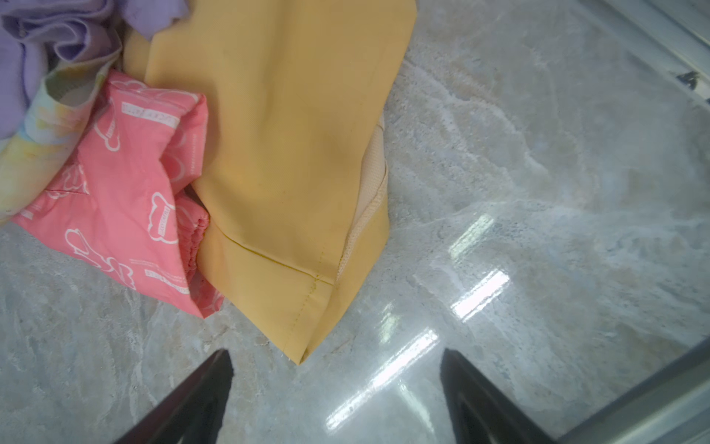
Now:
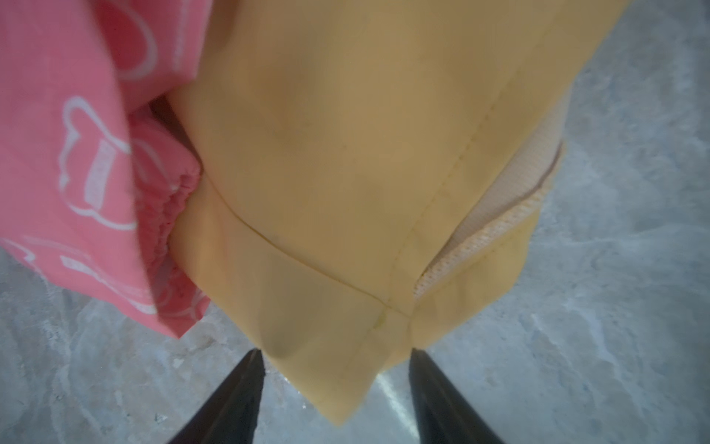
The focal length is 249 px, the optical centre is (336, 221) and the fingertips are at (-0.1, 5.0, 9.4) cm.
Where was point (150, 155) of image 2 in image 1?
[184, 212]
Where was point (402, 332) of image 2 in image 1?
[329, 295]
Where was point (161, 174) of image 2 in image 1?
[189, 219]
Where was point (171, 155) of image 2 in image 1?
[193, 210]
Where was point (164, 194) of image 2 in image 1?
[191, 230]
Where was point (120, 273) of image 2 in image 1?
[171, 268]
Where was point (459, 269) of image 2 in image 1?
[354, 250]
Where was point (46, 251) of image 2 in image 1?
[138, 268]
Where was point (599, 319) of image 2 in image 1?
[454, 271]
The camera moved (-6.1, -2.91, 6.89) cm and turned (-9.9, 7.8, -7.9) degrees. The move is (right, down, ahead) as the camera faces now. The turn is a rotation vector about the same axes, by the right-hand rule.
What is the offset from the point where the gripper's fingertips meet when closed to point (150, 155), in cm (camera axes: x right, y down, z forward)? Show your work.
In image 1: (184, 212)
Lens distortion: small
Corrected for the turn = (184, 212) rotated by (9.9, -7.8, 7.9) degrees = (133, 139)
Disparity in x = 133 - 150 = -17 px
Pixels from centre = 133 - 336 = -203 px
Depth = (focal length · move right - pixels from centre · move ahead) / disparity = (249 · (-6.1) - (-203) · 6.89) / (-17) = (-1518.9 - (-1398.67)) / (-17) = -120.23 / (-17) = 7.1 cm
Right of the camera = (x - centre x) · depth / focal length = (150 - 336) · 7.1 / 249 = -5.3 cm
Down from the camera = (y - centre y) · depth / focal length = (155 - 221) · 7.1 / 249 = -1.9 cm
From the fingertips = (right, down, depth) - fingertips = (-5.3, -1.9, 7.1) - (-0.1, 5.0, 9.4) = (-5.2, -6.9, -2.3) cm
If I closed now, would that point be between the fingertips? no
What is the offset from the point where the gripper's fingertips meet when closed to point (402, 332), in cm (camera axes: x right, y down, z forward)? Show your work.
In image 1: (329, 295)
Lens distortion: small
Corrected for the turn = (329, 295) rotated by (9.9, -7.8, 7.9) degrees = (289, 247)
Disparity in x = 289 - 402 = -113 px
Pixels from centre = 289 - 336 = -47 px
Depth = (focal length · move right - pixels from centre · move ahead) / disparity = (249 · (-6.1) - (-47) · 6.89) / (-113) = (-1518.9 - (-323.83)) / (-113) = -1195.07 / (-113) = 10.6 cm
Right of the camera ≈ 2.9 cm
Down from the camera ≈ 4.4 cm
From the fingertips = (right, down, depth) - fingertips = (2.9, 4.4, 10.6) - (-0.1, 5.0, 9.4) = (3.0, -0.6, 1.2) cm
If I closed now, would that point be between the fingertips? maybe
